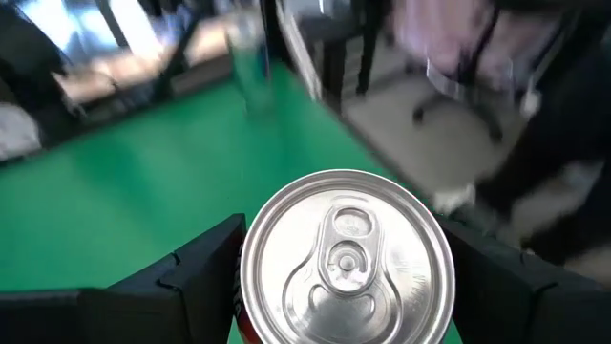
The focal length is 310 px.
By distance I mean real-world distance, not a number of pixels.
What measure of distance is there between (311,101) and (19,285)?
0.474 meters

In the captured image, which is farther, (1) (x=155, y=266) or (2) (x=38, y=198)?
(2) (x=38, y=198)

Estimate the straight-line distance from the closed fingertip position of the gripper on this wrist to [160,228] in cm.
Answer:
35.4

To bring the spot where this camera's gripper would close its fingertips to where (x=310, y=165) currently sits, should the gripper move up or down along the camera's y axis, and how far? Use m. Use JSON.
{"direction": "up", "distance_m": 0.033}

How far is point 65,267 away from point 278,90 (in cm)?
41.7

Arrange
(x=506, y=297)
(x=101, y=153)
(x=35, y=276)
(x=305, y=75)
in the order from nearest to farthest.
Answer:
(x=506, y=297)
(x=35, y=276)
(x=101, y=153)
(x=305, y=75)

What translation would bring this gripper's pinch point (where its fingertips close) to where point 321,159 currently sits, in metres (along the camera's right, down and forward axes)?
(0.009, -0.044, 0.374)

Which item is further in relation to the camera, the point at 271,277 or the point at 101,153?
the point at 101,153

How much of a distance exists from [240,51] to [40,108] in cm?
28.7

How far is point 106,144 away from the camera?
47.7cm

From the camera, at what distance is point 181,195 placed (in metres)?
0.430

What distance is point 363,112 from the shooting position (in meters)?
1.676

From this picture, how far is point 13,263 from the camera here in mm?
358

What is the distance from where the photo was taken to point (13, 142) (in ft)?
1.434

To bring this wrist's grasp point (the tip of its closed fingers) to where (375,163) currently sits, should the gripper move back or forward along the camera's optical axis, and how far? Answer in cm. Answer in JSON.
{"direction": "forward", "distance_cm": 36.9}

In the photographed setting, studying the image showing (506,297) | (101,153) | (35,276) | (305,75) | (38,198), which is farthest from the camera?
(305,75)

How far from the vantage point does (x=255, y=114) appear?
51.0 cm

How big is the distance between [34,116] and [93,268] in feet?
0.784

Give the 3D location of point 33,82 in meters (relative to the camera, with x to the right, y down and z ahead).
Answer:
(-0.358, -0.121, 0.398)

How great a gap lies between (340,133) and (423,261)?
440mm

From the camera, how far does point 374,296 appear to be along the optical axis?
8.6cm

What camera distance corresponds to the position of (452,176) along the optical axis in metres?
1.414

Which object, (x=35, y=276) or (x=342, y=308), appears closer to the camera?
(x=342, y=308)

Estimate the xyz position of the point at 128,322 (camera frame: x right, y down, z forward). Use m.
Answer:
(-0.027, 0.022, 0.046)

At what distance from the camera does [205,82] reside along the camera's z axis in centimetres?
55.9

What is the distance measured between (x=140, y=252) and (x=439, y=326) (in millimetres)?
385

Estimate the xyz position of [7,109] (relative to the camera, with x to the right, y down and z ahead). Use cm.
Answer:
(-40.4, -8.8, 41.0)
